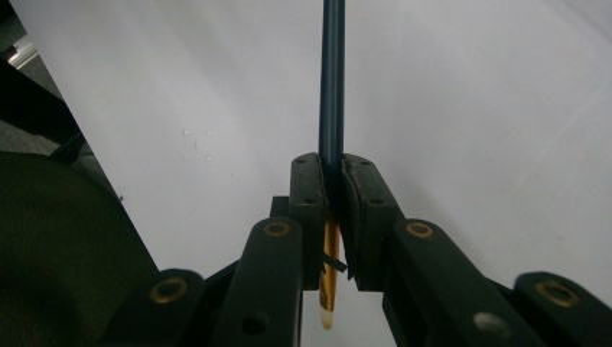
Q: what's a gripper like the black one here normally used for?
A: grabbing and holding things
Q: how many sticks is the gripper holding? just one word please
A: one
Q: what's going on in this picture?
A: a black two-fingered gripper is holding a thin dark stick with a gold-coloured, pale-tipped end over a white surface.
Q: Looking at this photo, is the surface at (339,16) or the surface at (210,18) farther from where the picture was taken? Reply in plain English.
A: In terms of distance to the camera, between the surface at (339,16) and the surface at (210,18) the larger belongs to the surface at (210,18).
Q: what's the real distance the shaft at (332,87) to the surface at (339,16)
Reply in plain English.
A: The distance of the shaft at (332,87) from the surface at (339,16) is about 0.019 m.
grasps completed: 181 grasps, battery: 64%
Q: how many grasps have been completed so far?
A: 181 grasps have been completed.
